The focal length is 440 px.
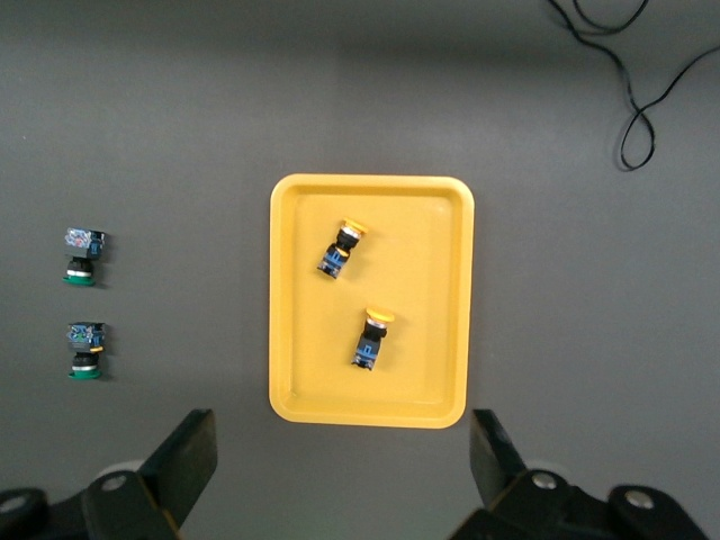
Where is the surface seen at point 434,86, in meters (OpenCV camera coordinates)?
(0.096, -0.248, 0.579)

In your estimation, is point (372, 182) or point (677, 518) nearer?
point (677, 518)

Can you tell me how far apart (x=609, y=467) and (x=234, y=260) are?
1.968ft

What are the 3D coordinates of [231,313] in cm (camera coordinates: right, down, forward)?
(-18.8, 5.9, 61.9)

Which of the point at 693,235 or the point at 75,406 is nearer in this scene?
the point at 693,235

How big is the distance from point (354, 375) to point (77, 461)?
44.5cm

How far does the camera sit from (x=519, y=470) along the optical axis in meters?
0.11

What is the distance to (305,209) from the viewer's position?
23.60 inches

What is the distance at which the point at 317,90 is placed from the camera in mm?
589

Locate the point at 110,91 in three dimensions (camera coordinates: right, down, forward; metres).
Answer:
(-0.354, -0.253, 0.606)

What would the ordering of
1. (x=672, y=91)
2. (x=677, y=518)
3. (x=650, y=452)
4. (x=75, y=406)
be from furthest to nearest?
(x=75, y=406) → (x=650, y=452) → (x=672, y=91) → (x=677, y=518)

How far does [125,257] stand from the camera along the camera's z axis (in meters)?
0.62

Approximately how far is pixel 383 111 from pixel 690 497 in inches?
26.75

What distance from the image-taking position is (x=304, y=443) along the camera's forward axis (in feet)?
2.06

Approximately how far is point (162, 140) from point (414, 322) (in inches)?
17.10

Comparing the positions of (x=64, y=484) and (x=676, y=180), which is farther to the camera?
(x=64, y=484)

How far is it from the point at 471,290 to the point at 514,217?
11.4cm

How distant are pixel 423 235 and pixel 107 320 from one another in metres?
0.47

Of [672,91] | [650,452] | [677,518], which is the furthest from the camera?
[650,452]

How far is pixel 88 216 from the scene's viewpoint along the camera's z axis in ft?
2.04

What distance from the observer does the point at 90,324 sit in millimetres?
615

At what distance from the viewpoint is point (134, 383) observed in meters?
0.64

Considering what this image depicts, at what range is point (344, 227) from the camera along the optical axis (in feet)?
1.86
